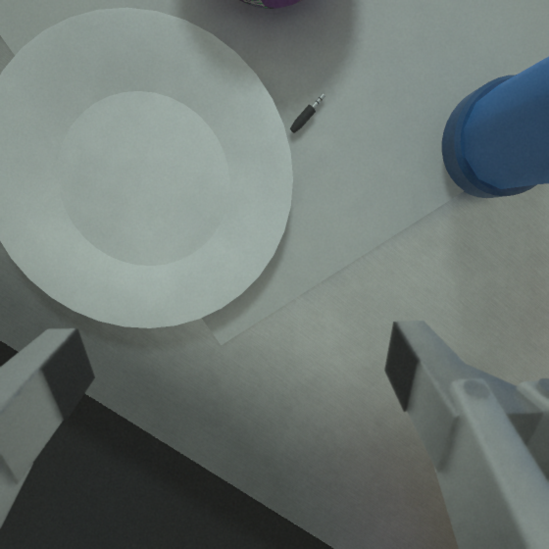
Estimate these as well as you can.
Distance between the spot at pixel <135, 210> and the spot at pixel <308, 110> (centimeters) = 16
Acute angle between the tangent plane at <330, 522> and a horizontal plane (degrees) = 0
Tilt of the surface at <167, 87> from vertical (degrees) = 71
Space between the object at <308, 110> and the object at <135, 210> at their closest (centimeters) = 1
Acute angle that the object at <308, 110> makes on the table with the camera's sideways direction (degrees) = 48
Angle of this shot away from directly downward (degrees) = 9
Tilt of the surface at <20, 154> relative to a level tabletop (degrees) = 11
